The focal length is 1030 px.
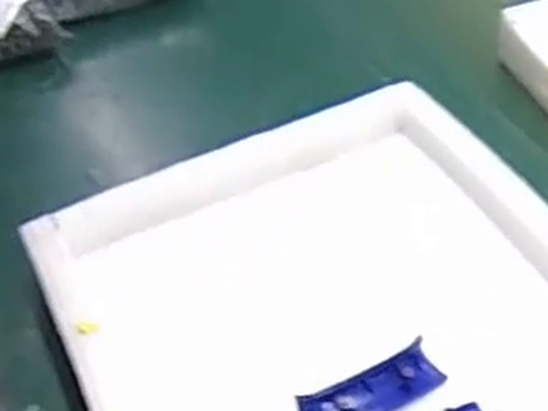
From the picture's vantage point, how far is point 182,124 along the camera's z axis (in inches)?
32.96

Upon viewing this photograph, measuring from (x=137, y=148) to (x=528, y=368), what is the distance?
14.69 inches

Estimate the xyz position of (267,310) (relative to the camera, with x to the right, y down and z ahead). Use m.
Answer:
(-0.004, 0.064, 0.631)

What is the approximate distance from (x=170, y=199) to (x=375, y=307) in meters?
0.16

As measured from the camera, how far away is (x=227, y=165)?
2.319 feet

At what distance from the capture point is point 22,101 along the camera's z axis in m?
0.85

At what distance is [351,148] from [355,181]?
30 millimetres

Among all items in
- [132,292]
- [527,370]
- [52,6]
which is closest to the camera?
[527,370]

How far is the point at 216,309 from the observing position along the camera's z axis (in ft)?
2.06

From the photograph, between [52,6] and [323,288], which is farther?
[52,6]

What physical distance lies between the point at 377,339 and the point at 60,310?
0.18 metres

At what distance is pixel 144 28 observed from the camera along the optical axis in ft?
3.03

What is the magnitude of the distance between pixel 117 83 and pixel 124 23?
73 mm

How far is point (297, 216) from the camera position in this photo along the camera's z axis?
0.70 m

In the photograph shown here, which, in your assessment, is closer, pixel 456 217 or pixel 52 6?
pixel 456 217

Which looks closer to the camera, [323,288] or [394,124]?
[323,288]

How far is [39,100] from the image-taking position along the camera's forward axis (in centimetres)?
85.0

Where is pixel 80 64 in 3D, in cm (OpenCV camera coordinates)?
(-16.3, -11.9, 89.3)

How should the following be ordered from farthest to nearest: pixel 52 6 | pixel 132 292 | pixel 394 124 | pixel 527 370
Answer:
pixel 52 6 → pixel 394 124 → pixel 132 292 → pixel 527 370

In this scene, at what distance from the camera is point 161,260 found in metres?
0.66

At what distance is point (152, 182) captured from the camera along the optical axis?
0.69 m

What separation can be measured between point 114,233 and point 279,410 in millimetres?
174

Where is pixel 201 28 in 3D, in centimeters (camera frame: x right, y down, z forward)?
(-6.4, -15.8, 92.9)
